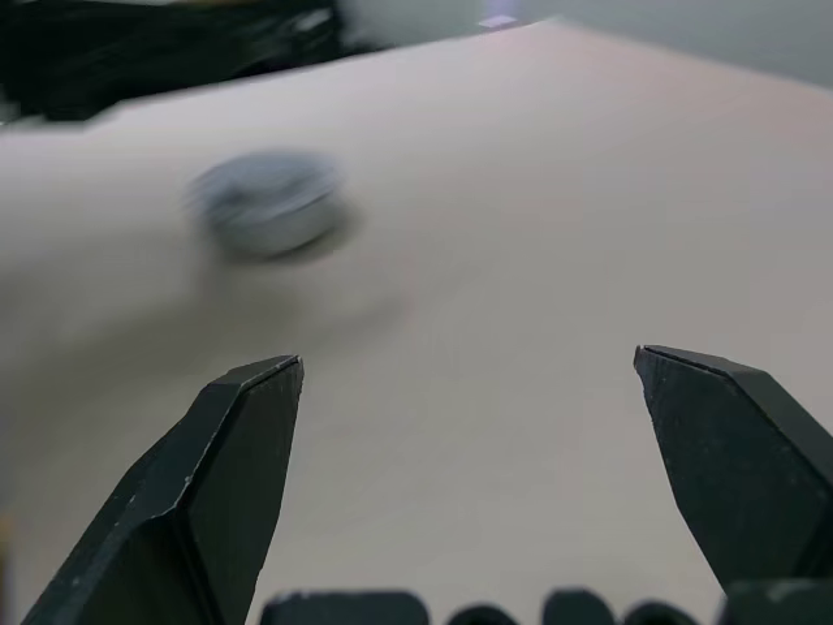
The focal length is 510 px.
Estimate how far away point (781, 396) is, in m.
0.072
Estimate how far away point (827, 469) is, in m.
0.060
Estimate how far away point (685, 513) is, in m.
0.084
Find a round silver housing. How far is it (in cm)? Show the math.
Location: (271, 201)
Edges: (204, 227), (337, 177)
Size in pixels = sqrt((337 - 204)^2 + (227 - 177)^2) = 142 px
True size ≈ 9.0 cm
Distance = focal length * true size / size in pixels = 510 * 9.0 / 142 = 32.3 cm
